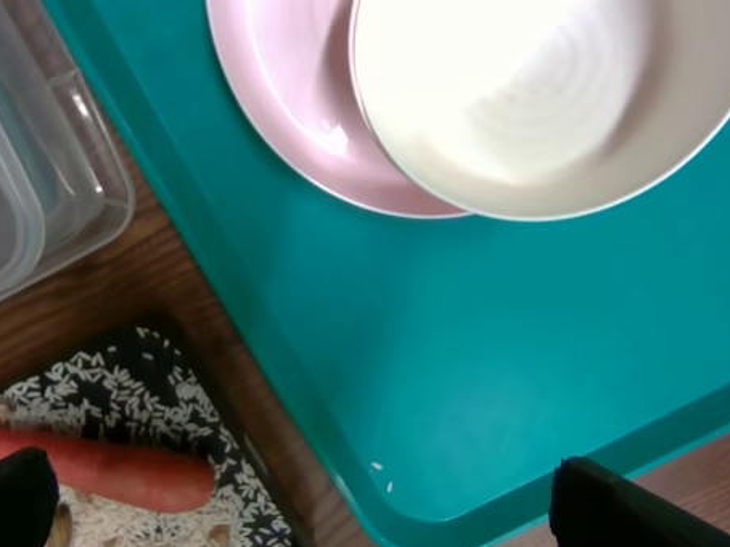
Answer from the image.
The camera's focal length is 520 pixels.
The arm's lateral step to align the jaws with the white bowl at 706,32 is 0.135 m right.
Measured from the fingertips in the gripper frame, the carrot at 155,480 lies 0.071 m left, 0.117 m down and 0.112 m forward.
Along the gripper's pointing direction, the white bowl at 706,32 lies ahead of the fingertips by 0.123 m.
